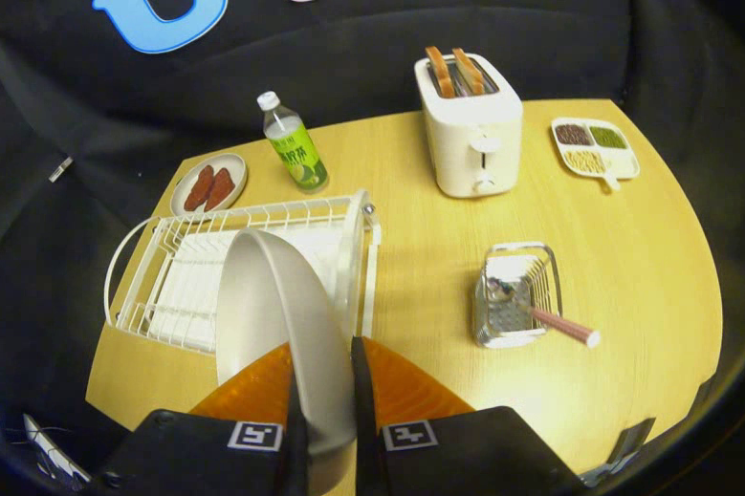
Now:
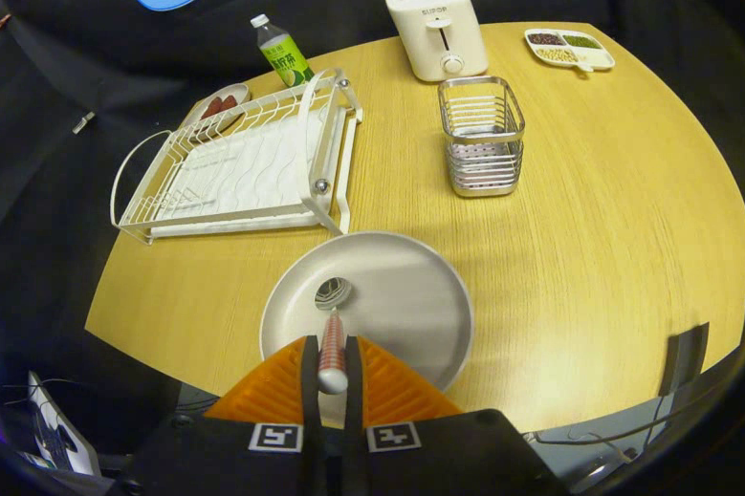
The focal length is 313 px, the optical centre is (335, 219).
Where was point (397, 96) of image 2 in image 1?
[417, 211]
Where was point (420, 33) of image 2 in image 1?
[459, 150]
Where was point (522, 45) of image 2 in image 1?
[548, 141]
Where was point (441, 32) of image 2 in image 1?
[484, 153]
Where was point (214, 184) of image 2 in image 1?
[216, 293]
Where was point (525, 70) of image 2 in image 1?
[550, 180]
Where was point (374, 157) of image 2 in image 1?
[396, 292]
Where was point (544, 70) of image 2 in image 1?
[569, 181]
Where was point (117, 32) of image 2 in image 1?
[98, 71]
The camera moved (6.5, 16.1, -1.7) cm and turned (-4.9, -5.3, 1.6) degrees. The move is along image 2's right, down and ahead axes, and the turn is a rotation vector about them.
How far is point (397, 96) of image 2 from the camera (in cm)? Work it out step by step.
Same point in image 1: (417, 211)
Lens distortion: too large to triangulate
Depth by eye: about 45.0 cm
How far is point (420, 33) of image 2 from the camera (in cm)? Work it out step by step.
Same point in image 1: (459, 150)
Lens distortion: too large to triangulate
Depth by eye: about 34.8 cm
